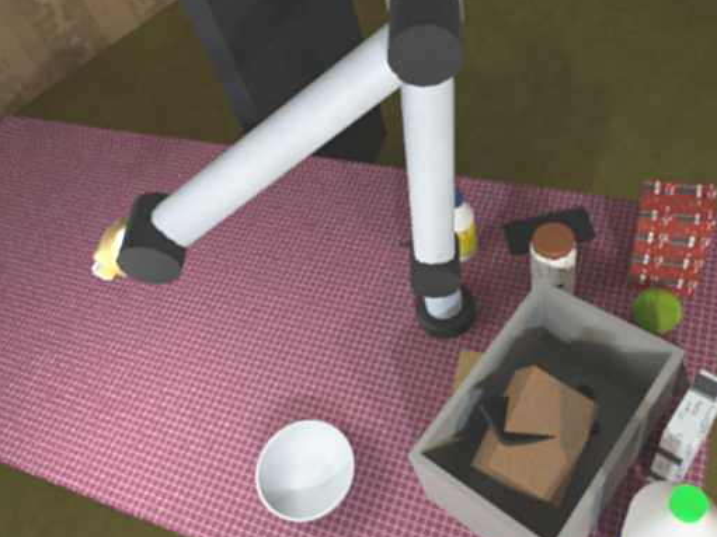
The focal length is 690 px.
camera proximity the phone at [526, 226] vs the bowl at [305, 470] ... the bowl
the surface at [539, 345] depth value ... 104.6 cm
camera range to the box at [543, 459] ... 81.7 cm
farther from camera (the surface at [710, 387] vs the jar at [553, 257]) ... the jar at [553, 257]
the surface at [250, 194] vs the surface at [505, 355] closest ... the surface at [250, 194]
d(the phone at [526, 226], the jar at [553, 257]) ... 21.0 cm
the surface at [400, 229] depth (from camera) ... 126.2 cm
